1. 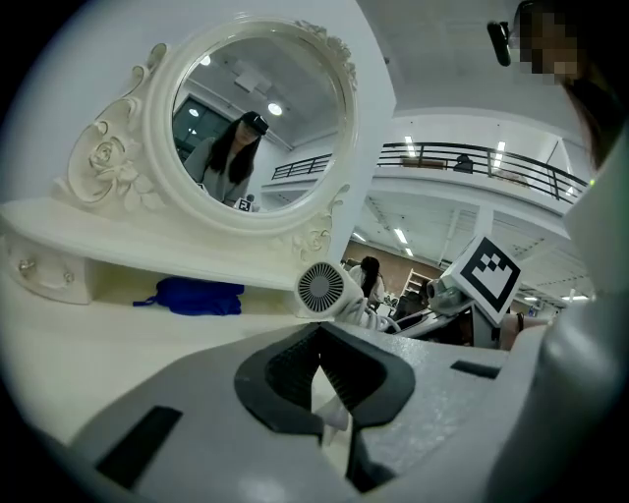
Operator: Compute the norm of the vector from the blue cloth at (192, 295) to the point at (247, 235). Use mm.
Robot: 158 mm.
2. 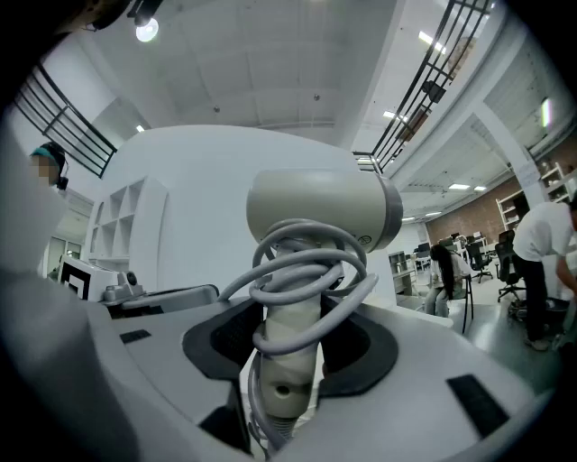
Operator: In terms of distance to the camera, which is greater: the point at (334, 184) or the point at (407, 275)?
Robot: The point at (407, 275).
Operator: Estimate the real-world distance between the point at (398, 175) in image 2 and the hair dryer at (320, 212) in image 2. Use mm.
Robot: 3250 mm.
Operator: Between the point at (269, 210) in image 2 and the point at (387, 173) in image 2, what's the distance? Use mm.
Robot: 3430 mm.
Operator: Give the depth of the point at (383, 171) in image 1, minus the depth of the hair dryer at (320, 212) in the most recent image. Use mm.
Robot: 2307 mm.
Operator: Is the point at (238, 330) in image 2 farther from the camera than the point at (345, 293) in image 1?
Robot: No.
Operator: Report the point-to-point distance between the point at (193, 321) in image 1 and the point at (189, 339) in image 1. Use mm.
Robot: 38 mm.
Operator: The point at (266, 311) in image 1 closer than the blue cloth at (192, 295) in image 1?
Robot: No.
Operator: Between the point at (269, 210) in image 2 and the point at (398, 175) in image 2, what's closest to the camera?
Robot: The point at (269, 210) in image 2.
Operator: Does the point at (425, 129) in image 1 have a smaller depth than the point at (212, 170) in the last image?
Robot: No.
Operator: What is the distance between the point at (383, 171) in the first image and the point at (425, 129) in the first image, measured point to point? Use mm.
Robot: 2722 mm.
